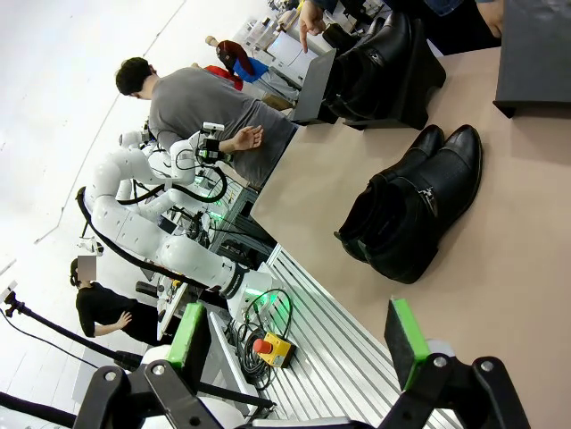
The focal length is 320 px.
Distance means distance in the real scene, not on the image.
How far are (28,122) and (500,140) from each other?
168.13 inches

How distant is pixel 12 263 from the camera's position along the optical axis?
7.485 feet

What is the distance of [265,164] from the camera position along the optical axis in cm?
141.3

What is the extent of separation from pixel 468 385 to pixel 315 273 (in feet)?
1.966

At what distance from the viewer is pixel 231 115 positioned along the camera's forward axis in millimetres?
1338

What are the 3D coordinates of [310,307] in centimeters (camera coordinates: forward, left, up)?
(87.6, -6.7, -24.2)

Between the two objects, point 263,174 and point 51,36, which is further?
point 51,36

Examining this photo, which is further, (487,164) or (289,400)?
(289,400)

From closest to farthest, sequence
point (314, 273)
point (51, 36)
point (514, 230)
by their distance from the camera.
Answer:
point (514, 230), point (314, 273), point (51, 36)

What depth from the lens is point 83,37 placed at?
109.04 inches

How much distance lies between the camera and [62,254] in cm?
300.2

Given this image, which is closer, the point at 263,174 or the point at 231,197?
the point at 263,174

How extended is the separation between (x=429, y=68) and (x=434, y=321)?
1.611 ft

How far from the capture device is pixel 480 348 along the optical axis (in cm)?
31.2

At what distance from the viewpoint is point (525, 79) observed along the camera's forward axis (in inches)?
12.73

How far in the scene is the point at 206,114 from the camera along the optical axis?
131.5 centimetres

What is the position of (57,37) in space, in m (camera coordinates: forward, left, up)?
(2.641, 2.672, 2.133)

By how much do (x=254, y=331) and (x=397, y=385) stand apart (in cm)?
57.0

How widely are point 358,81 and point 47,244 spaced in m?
3.702

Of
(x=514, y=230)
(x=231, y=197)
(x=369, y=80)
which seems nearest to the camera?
(x=514, y=230)

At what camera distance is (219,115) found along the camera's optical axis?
1.325 m

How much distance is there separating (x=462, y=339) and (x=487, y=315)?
0.043m

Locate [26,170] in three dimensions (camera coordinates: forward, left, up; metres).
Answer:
(2.944, 3.118, 0.606)
